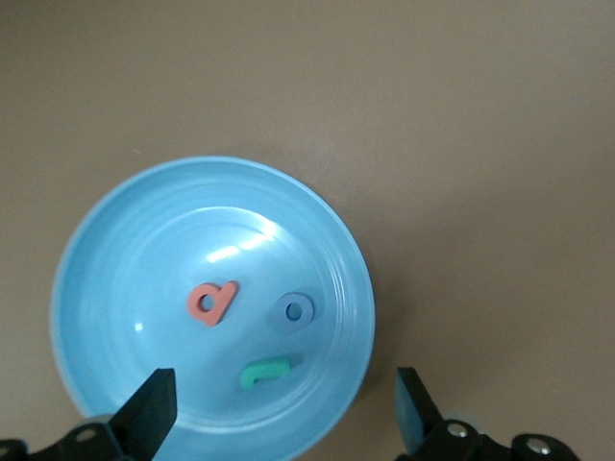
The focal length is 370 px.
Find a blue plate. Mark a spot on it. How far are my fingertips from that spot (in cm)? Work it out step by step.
Where the fingertips would meet: at (287, 375), depth ≈ 16.4 cm
Blue plate: at (190, 223), depth ≈ 24.4 cm
Forward = object depth - fingertip depth = 24.4 - 16.4 = 8.0 cm
Right of the fingertips ≈ -6.8 cm
Down from the fingertips ≈ -7.0 cm
Total distance = √(forward² + right² + down²) = √(8.0² + (-6.8)² + (-7.0)²) = 12.6 cm
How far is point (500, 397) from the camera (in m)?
0.25
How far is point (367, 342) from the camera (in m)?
0.23
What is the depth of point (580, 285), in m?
0.25
